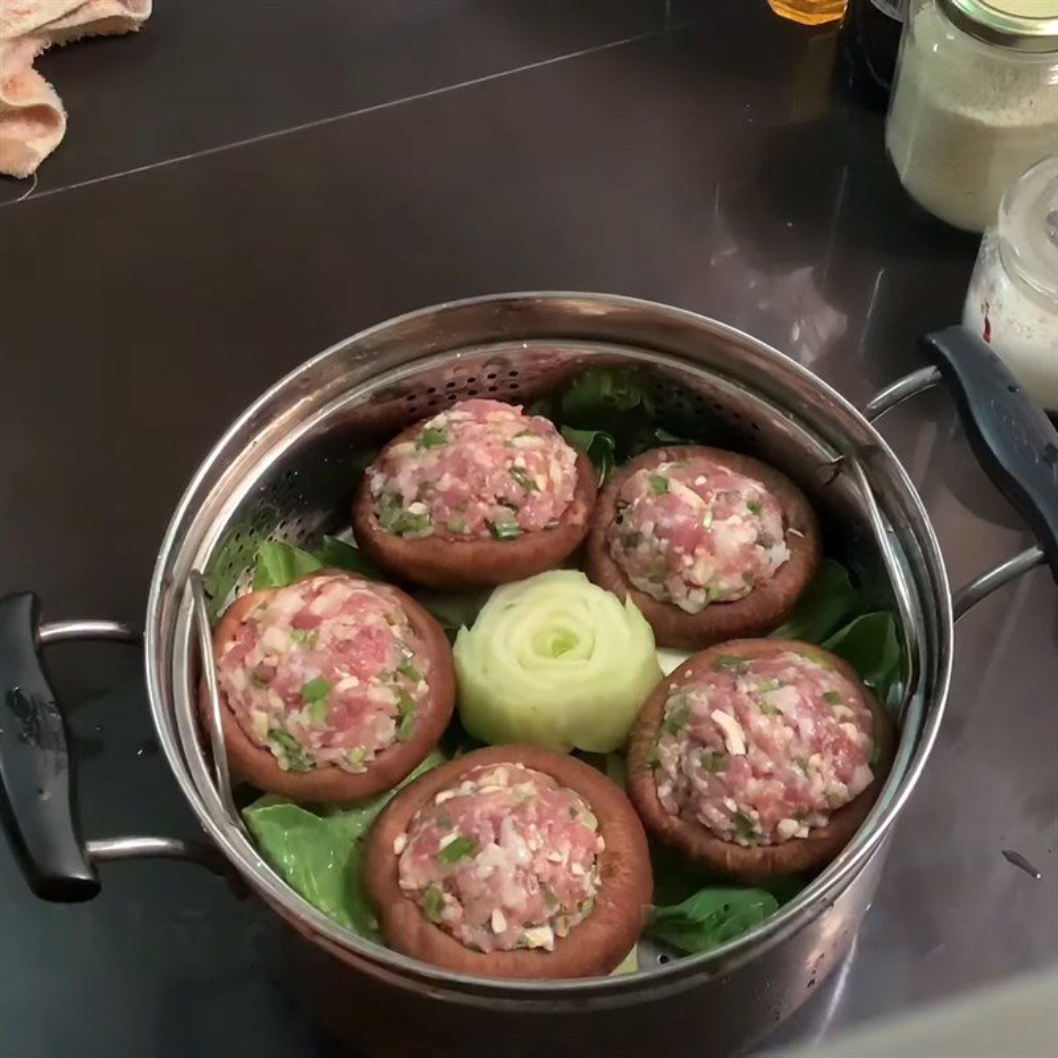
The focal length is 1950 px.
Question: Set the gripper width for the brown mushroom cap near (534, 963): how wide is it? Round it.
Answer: Approx. 8 cm.

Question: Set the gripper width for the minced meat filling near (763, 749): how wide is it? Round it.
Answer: Approx. 6 cm.

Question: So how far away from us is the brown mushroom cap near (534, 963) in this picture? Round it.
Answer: Approx. 54 cm.

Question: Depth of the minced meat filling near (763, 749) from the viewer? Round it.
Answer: Approx. 56 cm.

